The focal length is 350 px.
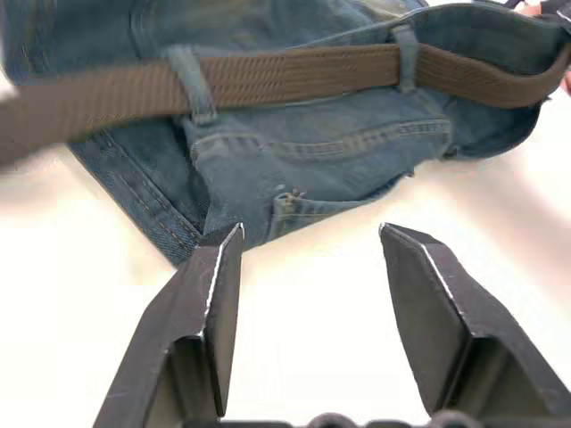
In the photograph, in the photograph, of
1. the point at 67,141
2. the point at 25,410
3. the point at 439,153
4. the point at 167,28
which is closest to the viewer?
the point at 25,410

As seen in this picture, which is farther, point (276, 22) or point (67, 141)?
point (276, 22)

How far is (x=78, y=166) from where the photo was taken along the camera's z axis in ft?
0.533

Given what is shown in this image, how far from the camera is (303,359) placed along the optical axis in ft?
0.527

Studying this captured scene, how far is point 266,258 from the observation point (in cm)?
17.9

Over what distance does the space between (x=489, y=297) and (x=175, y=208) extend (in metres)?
0.137

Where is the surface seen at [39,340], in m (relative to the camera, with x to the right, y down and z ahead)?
(-0.088, 0.046, 0.126)

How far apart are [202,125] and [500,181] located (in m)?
0.278

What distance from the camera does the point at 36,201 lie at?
148 mm

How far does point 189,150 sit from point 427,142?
168mm

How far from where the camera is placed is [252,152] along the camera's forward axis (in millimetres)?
177

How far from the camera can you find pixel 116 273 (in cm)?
14.8

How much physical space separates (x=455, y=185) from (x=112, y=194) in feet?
0.825

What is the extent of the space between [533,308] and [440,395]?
0.772 feet

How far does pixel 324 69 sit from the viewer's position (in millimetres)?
223

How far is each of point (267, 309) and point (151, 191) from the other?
0.257 ft

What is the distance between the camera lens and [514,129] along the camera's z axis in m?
0.287

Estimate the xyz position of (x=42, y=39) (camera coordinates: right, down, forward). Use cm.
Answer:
(-12.1, -8.6, 17.4)

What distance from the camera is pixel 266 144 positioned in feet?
0.612

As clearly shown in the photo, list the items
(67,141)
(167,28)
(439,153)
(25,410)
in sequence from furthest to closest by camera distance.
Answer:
(439,153), (167,28), (67,141), (25,410)

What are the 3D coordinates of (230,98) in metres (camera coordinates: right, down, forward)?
(-0.029, -0.061, 0.189)

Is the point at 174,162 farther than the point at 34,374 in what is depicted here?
Yes

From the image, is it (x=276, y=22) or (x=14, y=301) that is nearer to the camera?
(x=14, y=301)
